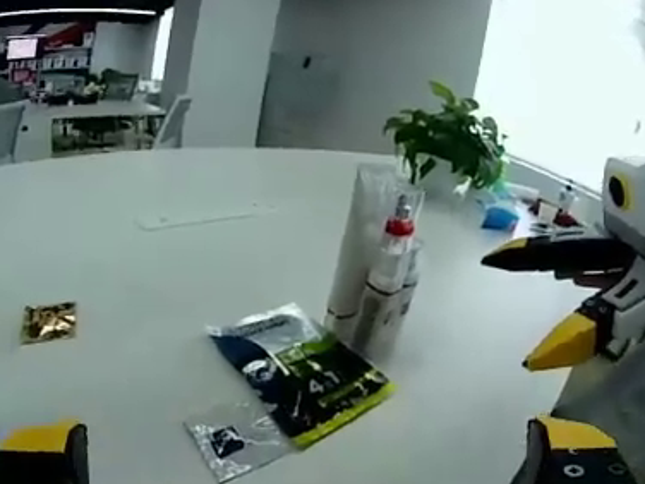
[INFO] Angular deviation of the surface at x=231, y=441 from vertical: 89 degrees
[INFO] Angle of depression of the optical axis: 23 degrees
